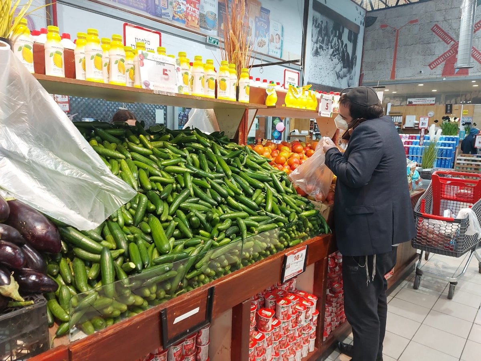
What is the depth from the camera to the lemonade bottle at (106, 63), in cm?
153.9
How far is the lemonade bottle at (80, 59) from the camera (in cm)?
147.7
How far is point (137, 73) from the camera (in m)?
1.600
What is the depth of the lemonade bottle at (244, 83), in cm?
225.8
